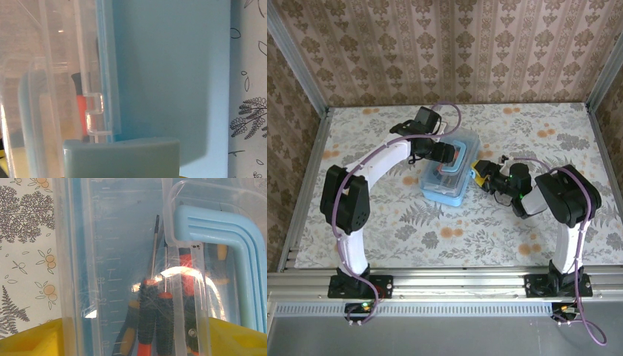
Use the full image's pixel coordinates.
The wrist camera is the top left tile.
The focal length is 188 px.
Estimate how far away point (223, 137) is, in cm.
11.3
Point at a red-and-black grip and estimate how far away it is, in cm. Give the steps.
Pixel: (81, 110)
Edge pixels: (75, 73), (87, 132)
Size in the image = sqrt((87 - 75)**2 + (132 - 73)**2) = 60 px
True size ~ 2.8 cm
Distance from the camera = focal length * true size / size in the image = 188 * 2.8 / 60 = 8.8 cm
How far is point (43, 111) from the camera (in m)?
0.10
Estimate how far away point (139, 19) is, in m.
0.09
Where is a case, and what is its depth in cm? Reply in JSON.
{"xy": [171, 72], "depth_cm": 9.6}
